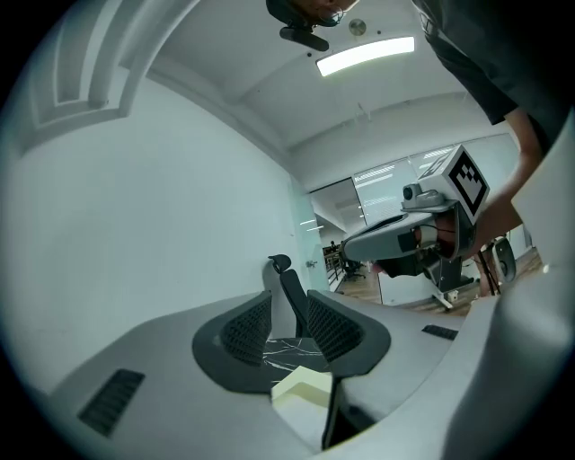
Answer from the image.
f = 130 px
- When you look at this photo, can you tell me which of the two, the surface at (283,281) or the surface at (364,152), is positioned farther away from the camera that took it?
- The surface at (364,152).
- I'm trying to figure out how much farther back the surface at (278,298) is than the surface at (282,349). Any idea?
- 71 centimetres.
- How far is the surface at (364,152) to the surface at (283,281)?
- 244 centimetres.
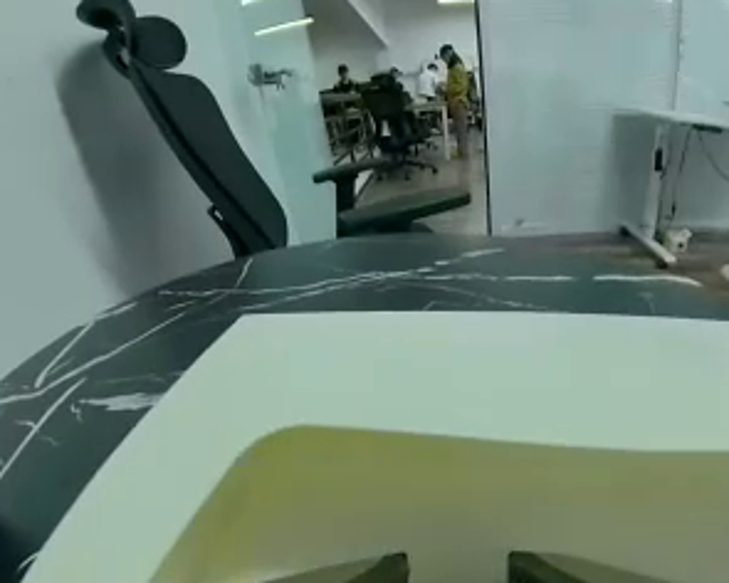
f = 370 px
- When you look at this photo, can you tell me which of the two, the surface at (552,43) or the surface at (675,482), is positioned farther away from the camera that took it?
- The surface at (552,43).
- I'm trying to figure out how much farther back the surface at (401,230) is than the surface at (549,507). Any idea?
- 65 centimetres.
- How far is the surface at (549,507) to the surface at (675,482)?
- 3 centimetres.
